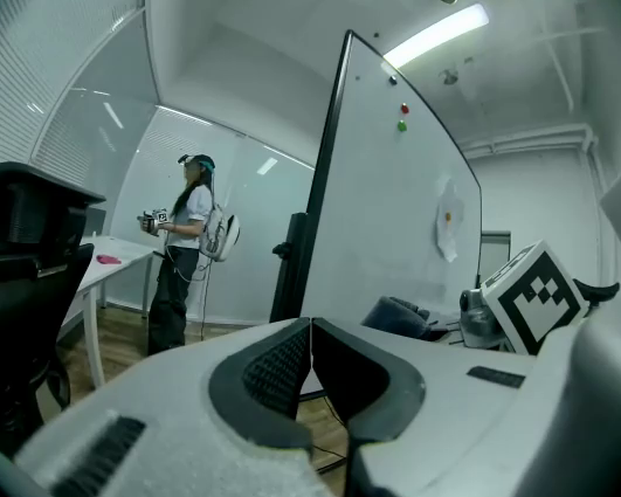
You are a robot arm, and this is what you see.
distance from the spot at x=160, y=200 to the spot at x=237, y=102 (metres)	1.557
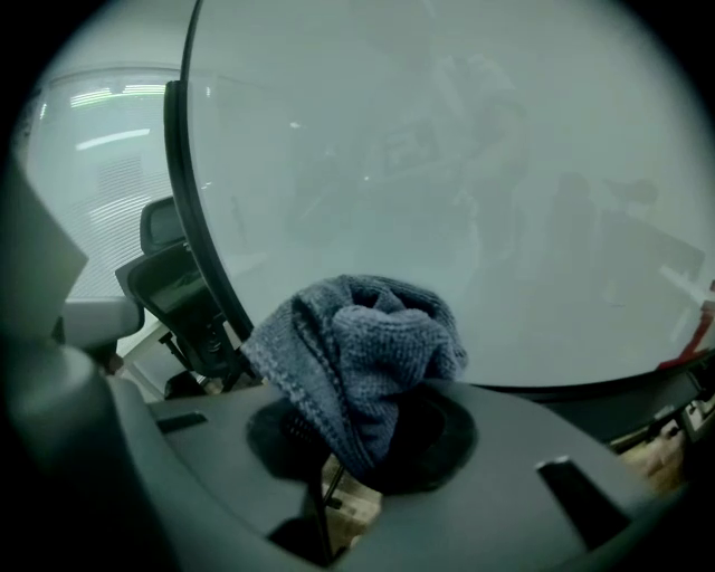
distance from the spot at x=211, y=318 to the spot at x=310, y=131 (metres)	0.850
